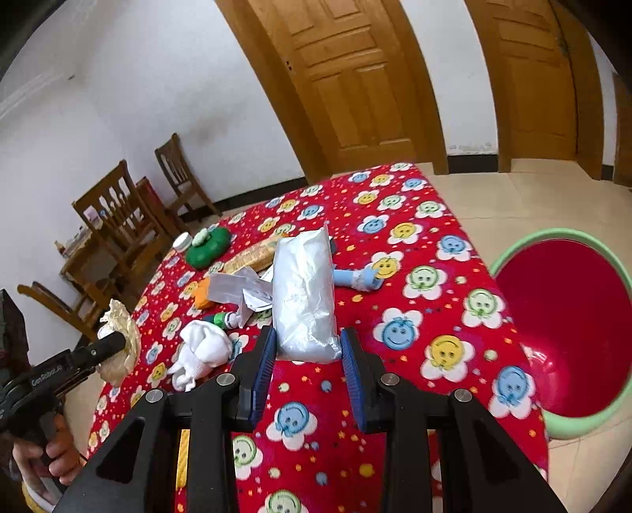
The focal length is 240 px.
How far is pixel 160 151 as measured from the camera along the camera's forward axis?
5.756 ft

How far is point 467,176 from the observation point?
1.19 m

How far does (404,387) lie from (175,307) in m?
0.36

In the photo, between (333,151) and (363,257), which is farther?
(333,151)

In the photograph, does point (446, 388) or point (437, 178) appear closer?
point (446, 388)

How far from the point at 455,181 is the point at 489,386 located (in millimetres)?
1445

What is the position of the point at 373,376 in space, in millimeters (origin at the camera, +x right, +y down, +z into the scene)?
(23, 39, 81)

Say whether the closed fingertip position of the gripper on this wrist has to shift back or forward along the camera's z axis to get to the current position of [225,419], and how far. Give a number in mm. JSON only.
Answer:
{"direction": "back", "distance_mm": 68}

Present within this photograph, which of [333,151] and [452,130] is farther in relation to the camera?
[333,151]

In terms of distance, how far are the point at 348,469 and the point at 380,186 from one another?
1.155ft

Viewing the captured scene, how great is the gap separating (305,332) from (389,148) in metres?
1.71

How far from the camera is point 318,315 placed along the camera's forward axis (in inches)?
4.50

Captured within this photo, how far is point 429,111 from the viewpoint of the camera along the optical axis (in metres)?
1.03

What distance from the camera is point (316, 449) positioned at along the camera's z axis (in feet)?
0.45

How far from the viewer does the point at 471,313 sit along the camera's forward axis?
159 mm

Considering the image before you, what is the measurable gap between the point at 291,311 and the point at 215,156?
6.638ft

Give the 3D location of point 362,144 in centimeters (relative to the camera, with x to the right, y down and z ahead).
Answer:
(36.9, -88.8, 153.6)

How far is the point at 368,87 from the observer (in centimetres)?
119.9

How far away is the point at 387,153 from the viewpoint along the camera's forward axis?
1.51 metres

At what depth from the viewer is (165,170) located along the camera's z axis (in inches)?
74.89

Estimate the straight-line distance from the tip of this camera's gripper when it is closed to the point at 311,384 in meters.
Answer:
0.07

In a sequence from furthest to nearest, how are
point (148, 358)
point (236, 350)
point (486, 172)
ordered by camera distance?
1. point (486, 172)
2. point (148, 358)
3. point (236, 350)

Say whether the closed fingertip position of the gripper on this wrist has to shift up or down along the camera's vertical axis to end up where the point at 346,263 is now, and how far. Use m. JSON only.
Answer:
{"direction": "up", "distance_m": 0.043}

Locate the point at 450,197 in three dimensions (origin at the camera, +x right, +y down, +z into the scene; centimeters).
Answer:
(75.9, -39.4, 112.3)

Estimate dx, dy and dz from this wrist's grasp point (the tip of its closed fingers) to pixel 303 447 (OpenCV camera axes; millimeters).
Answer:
(-6, 89, 10)

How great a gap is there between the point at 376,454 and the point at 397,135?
171.8 cm

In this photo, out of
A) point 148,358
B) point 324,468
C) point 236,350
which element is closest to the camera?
point 324,468
